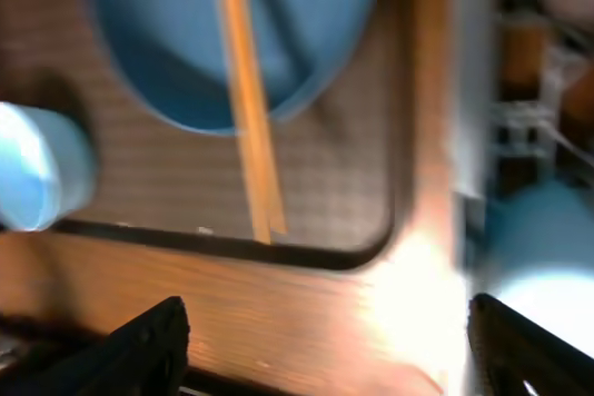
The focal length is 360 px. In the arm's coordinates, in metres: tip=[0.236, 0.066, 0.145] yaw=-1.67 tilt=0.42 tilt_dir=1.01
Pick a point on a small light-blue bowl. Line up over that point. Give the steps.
Small light-blue bowl: pixel (159, 29)
Spot straight below the gripper: (410, 196)
Error right in the image ≈ -0.188 m
Error up in the image ≈ 0.110 m
Image right, in the arm's axes = (cos(yaw), sin(yaw)) = (cos(-1.67), sin(-1.67)) = (-0.099, -0.995)
Image up, in the arm's axes = (-sin(yaw), cos(yaw)) = (0.995, -0.099)
Move = error right × image right + error up × image up = -0.188 × (-0.099, -0.995) + 0.110 × (0.995, -0.099) = (0.128, 0.176) m
New position = tip + move = (0.236, 0.066) + (0.128, 0.176) = (0.364, 0.242) m
Length of the move = √(0.128² + 0.176²) = 0.218 m
Lined up before the move (within 0.02 m)? 0.218 ≥ 0.02, so no
